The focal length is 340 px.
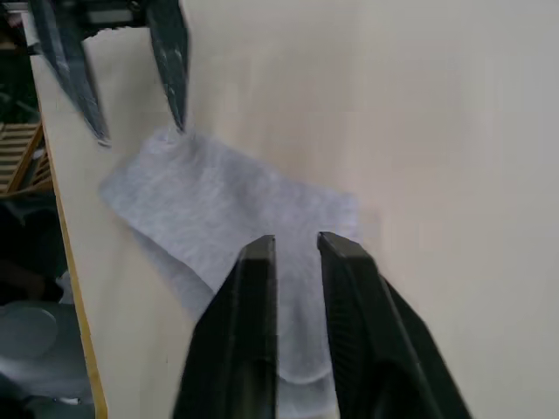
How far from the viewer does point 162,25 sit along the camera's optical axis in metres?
0.141

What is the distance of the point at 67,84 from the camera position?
12.1 centimetres

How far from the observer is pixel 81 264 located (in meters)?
0.198

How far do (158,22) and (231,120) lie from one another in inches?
3.74

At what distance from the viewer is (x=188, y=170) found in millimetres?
209

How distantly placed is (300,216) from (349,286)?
108mm

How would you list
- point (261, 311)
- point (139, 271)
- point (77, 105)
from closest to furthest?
point (261, 311) < point (77, 105) < point (139, 271)

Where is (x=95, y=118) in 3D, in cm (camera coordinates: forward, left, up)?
(12.1, 6.6, 3.2)

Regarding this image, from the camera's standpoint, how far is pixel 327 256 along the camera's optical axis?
87mm

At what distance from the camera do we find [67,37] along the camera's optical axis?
0.399 feet

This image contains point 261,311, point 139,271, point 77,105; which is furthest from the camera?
point 139,271

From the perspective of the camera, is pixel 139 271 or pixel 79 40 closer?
pixel 79 40

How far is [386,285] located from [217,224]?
0.127 metres

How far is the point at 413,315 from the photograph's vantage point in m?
0.066

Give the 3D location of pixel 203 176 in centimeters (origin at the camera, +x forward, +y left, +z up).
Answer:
(20.4, 4.5, 1.8)

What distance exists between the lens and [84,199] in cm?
22.5

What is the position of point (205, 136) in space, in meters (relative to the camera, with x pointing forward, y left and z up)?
(0.223, 0.048, 0.046)

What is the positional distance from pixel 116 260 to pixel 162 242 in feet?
0.108

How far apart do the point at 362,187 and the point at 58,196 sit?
0.201 m

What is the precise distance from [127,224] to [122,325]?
59mm

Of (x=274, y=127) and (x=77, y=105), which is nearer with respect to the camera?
(x=77, y=105)

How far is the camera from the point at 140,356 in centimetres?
16.3

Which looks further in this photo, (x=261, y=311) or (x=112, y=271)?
(x=112, y=271)
